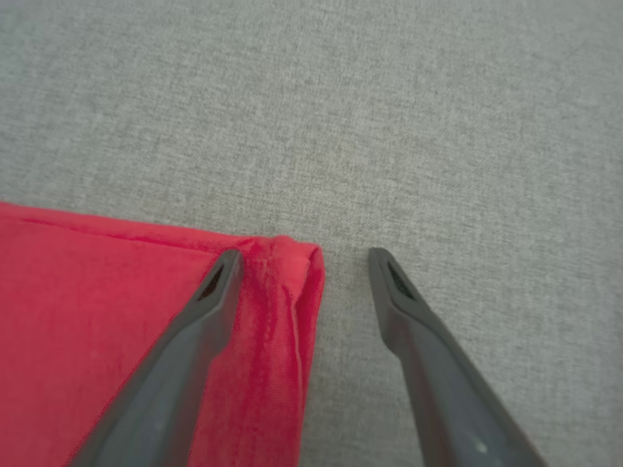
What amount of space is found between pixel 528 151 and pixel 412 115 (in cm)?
4.9

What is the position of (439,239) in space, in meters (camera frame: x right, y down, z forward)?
(0.044, 0.002, 0.113)

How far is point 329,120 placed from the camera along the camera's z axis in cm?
11.8

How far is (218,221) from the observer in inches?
4.02

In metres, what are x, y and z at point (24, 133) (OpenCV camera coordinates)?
(-0.097, -0.034, 0.100)

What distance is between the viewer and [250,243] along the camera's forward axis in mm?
102

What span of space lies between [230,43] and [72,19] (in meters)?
0.062

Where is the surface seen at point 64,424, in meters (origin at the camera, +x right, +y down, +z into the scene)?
(-0.068, 0.053, 0.082)

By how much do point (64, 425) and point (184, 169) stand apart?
0.270 ft

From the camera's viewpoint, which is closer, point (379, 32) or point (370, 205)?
point (370, 205)

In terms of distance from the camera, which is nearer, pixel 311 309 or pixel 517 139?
pixel 311 309

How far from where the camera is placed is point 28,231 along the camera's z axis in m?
0.094

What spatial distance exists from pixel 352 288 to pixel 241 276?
0.116 ft

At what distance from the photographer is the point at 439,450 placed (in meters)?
0.059

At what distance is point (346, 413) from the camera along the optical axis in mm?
95

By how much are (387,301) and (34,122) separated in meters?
0.129

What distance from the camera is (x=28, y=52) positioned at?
0.108 metres

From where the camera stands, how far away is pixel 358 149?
11.7 centimetres

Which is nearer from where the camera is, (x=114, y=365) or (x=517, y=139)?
(x=114, y=365)

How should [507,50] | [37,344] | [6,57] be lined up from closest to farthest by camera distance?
[37,344], [6,57], [507,50]

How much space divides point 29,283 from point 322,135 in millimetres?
106

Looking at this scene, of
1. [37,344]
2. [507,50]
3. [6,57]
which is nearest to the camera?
[37,344]

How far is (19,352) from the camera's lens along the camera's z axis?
0.085 m
